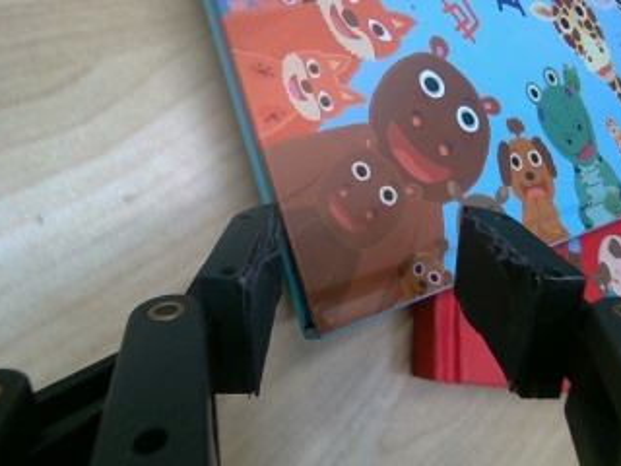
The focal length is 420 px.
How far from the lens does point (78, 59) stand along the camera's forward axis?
0.110 meters

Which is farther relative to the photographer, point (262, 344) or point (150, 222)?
point (150, 222)

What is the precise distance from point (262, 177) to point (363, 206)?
2.6 cm

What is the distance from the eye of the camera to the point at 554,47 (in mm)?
163

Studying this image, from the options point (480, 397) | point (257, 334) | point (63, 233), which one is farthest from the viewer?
point (480, 397)

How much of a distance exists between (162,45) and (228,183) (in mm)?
43

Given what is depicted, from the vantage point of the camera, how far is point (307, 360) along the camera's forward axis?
0.381 feet

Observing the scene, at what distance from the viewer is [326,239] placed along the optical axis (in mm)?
101

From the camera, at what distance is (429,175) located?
0.118 m

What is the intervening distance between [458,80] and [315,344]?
0.094 meters

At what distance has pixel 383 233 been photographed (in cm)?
10.7

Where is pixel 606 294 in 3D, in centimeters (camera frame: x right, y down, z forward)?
(11.1, 2.3, 15.3)

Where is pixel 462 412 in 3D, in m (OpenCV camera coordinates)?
(0.049, 0.057, 0.132)

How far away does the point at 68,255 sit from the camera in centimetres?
10.0

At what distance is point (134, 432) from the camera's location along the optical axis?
0.047 meters

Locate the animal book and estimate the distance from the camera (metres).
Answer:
[458, 146], 0.126 metres

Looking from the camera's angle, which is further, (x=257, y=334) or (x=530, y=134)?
(x=530, y=134)

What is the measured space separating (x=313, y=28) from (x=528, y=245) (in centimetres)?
7.7
